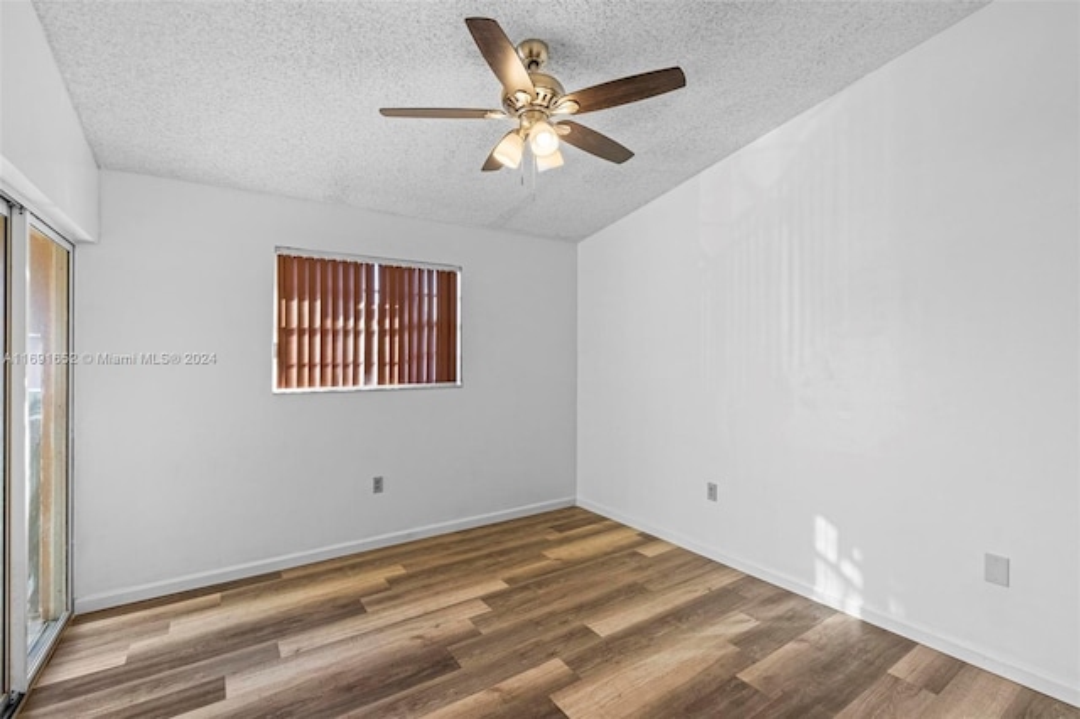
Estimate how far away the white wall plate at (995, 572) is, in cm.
224.6
